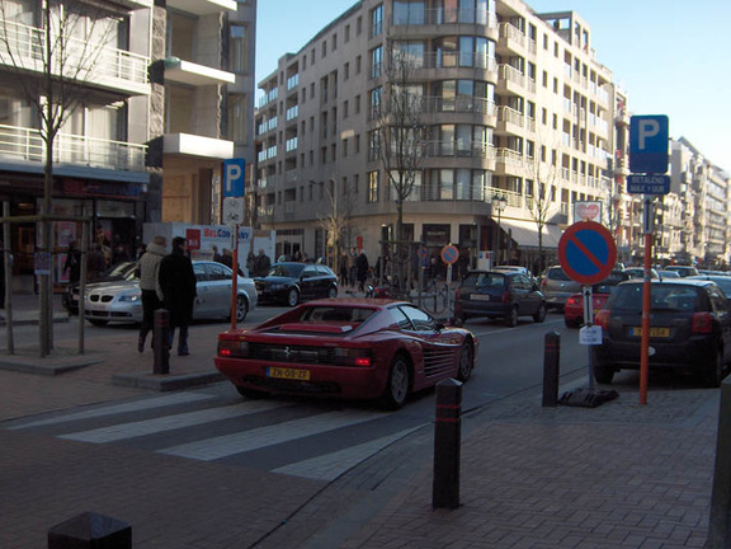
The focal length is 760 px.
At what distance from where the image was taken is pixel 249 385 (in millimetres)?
9082

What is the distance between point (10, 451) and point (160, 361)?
12.4 feet

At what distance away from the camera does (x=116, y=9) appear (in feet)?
91.7

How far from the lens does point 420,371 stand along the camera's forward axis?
9507mm

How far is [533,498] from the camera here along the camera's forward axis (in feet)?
17.5

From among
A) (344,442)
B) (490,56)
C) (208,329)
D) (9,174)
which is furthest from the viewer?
(490,56)

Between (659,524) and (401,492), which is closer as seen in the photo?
(659,524)

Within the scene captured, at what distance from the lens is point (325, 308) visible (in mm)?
9727

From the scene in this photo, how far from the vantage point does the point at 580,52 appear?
71605 millimetres

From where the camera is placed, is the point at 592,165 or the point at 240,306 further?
the point at 592,165

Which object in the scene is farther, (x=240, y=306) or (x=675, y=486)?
(x=240, y=306)

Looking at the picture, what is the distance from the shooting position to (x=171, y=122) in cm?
3478

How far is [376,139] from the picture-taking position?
54.6 metres

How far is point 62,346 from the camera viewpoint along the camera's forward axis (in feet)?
42.6

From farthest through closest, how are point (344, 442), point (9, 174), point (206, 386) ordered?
point (9, 174)
point (206, 386)
point (344, 442)

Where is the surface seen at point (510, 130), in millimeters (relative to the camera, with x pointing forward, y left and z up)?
(56047, -10812, 10716)

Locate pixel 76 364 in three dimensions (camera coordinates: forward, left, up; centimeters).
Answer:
(1109, 422, -131)

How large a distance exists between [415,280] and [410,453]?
36.3 meters

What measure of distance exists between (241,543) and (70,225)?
2406 centimetres

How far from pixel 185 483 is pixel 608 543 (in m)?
3.18

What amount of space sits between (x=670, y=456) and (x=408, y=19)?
166 feet

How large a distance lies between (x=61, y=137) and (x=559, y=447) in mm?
23919

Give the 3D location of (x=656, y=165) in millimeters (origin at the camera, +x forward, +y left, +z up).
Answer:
(8620, -3341, 1245)
